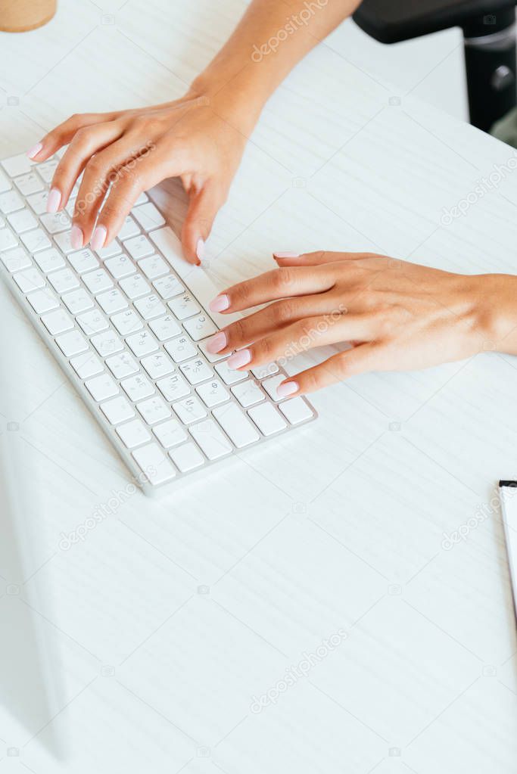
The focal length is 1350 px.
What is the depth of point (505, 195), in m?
0.937
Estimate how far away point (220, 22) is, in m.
1.067
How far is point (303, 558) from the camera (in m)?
0.774
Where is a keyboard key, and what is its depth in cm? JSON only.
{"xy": [236, 425], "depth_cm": 81.4}
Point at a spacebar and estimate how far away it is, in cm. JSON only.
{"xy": [190, 273], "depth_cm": 88.5}
